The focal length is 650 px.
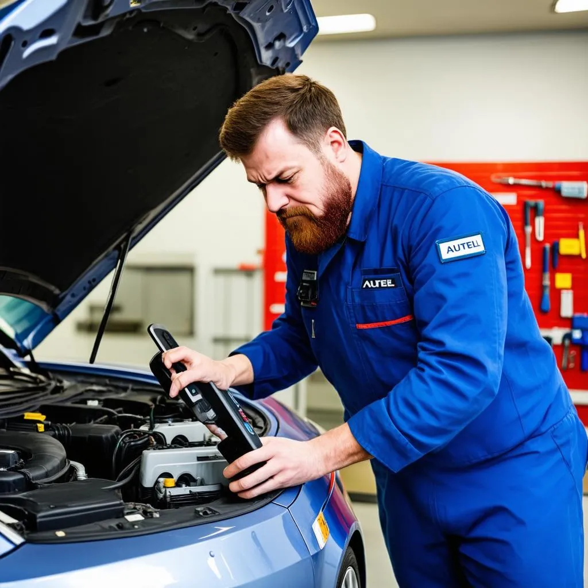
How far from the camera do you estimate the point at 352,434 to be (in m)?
1.13

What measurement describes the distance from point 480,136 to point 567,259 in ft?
3.16

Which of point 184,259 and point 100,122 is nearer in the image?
point 100,122

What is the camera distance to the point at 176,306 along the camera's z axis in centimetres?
459

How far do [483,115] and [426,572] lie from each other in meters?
3.40

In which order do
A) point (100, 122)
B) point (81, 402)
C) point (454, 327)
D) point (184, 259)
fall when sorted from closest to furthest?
point (454, 327) → point (100, 122) → point (81, 402) → point (184, 259)

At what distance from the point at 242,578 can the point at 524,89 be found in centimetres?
391

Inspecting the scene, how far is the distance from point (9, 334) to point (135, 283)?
8.90 ft

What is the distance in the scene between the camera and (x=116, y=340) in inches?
184

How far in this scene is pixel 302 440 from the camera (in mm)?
1658

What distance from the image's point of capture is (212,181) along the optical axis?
4.49m

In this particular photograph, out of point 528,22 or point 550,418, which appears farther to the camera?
point 528,22

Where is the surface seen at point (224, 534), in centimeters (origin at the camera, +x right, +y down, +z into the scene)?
(-11, 38, 102)

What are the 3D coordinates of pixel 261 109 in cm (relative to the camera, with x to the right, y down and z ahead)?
(-6, -33, 117)

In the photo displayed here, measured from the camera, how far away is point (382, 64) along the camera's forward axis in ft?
14.0

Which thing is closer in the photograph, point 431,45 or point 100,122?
point 100,122

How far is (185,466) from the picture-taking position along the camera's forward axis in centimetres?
128

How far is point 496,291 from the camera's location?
1.11 metres

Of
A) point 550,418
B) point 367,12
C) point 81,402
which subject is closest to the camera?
point 550,418

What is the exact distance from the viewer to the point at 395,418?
1.08 m

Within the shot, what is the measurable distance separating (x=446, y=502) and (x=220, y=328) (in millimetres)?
3347

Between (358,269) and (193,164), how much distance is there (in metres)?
0.72

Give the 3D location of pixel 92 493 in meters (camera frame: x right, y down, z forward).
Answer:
(-0.34, 0.33, 1.08)
